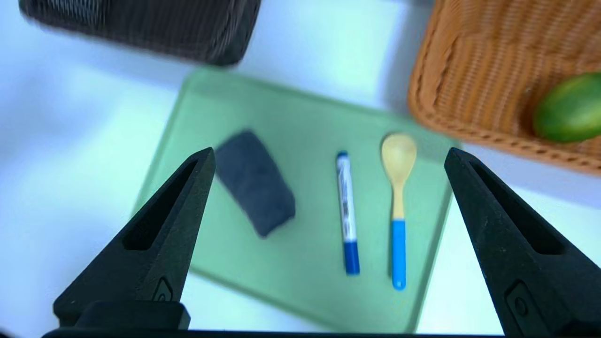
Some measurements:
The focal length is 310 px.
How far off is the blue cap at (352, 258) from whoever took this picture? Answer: Roughly 0.352 m
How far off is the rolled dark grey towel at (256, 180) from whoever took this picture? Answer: Roughly 0.352 m
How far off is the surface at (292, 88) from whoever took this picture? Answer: Roughly 0.414 m
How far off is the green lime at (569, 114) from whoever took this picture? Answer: Roughly 0.310 m
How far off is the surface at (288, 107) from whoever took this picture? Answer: Roughly 0.411 m
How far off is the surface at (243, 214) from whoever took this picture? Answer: Roughly 0.394 m
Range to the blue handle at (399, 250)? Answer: Roughly 0.344 m
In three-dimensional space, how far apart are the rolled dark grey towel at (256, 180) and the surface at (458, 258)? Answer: Roughly 0.252 m
